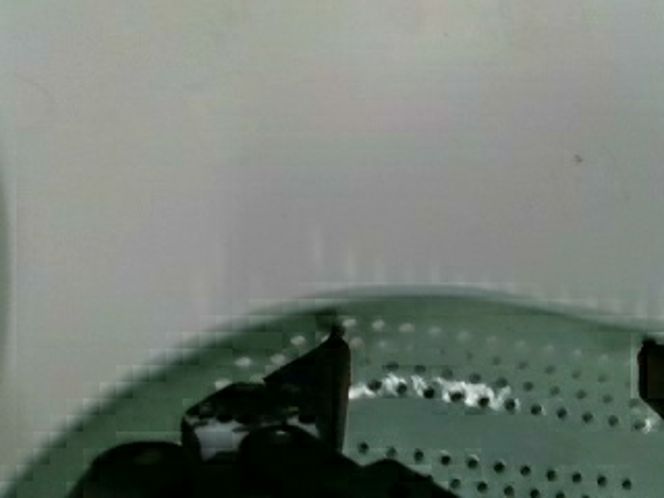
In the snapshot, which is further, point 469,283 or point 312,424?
point 469,283

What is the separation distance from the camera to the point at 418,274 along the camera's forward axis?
182 millimetres

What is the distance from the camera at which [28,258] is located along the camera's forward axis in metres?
0.194

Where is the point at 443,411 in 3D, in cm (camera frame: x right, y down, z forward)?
(3.2, 4.7, 18.6)

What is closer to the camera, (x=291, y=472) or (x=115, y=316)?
(x=291, y=472)

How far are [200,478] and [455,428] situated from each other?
104mm

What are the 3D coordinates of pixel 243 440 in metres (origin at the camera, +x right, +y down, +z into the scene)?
(-0.015, 0.032, 0.109)

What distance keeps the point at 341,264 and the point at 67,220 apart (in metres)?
0.081

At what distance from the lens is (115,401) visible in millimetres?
194

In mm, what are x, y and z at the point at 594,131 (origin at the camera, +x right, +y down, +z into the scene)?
(73, -33, 175)

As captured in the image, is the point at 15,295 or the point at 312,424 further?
the point at 15,295

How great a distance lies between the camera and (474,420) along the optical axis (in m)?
0.185

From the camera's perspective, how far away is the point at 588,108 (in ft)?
0.574

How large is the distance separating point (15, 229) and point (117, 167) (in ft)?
0.118

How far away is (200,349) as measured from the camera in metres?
0.190

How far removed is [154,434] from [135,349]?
0.085 feet

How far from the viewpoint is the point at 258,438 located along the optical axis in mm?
105

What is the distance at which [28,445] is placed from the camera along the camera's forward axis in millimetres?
197

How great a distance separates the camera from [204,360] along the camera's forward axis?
19.0cm

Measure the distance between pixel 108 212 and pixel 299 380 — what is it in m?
0.091

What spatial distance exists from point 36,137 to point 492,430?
0.159 meters
